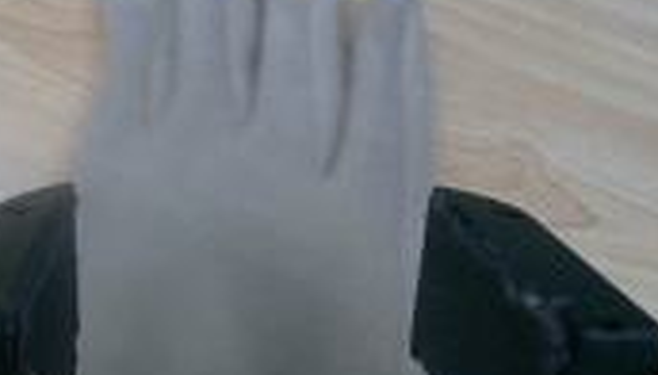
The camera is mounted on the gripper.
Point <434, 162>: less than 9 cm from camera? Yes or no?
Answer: no
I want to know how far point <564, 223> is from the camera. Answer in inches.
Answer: I'd say 8.7 in.
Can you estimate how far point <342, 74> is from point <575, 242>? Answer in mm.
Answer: Estimated: 71 mm.
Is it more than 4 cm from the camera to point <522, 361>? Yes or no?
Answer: yes
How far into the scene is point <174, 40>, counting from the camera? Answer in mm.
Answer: It's about 209 mm away.
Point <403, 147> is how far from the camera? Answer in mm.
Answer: Around 204 mm.
